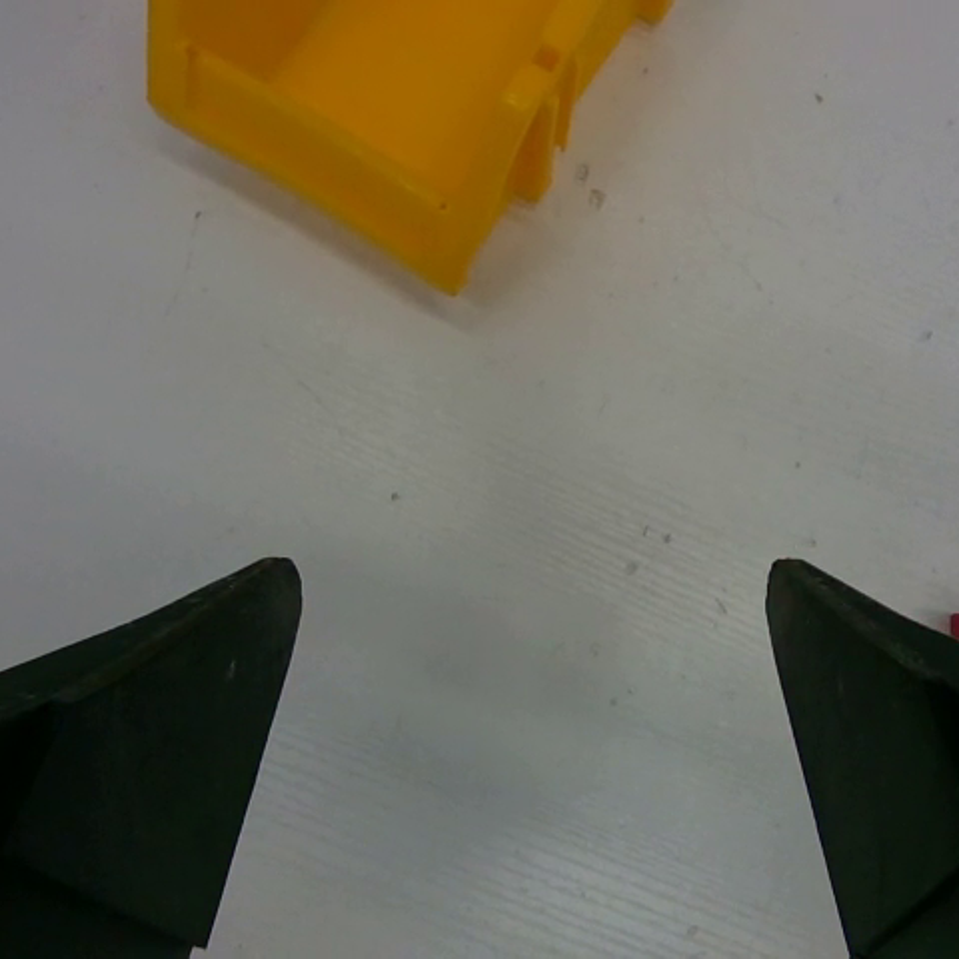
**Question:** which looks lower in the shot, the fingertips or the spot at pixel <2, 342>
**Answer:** The fingertips.

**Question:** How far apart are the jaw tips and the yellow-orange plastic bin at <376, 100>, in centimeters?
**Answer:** Roughly 22.6 centimeters.

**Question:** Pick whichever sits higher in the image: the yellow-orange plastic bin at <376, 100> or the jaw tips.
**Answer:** The yellow-orange plastic bin at <376, 100>.

